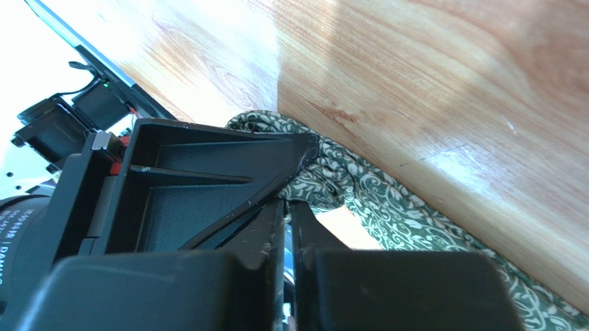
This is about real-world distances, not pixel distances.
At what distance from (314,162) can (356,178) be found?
2.0 cm

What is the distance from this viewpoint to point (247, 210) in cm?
12.2

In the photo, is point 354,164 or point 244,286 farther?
point 354,164

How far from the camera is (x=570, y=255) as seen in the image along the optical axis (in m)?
0.088

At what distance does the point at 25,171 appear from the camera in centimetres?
36.3

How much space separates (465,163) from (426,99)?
2.5cm

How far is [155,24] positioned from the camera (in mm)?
188

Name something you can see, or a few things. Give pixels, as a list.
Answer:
- tie [325, 184]

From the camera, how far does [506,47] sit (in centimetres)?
6.1

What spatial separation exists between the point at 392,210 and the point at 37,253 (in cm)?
13.3

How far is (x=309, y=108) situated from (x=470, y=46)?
73mm

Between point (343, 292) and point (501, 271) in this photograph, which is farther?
point (501, 271)

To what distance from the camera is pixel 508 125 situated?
7.2 centimetres

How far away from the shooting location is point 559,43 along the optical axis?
0.180 ft

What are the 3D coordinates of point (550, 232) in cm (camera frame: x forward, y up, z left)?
(8.7, -2.0, -7.7)

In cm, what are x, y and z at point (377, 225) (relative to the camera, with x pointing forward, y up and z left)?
(14.0, -2.9, -4.1)

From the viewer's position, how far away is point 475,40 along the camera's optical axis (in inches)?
2.53

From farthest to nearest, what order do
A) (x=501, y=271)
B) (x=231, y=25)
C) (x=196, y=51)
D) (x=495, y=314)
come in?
1. (x=196, y=51)
2. (x=231, y=25)
3. (x=501, y=271)
4. (x=495, y=314)
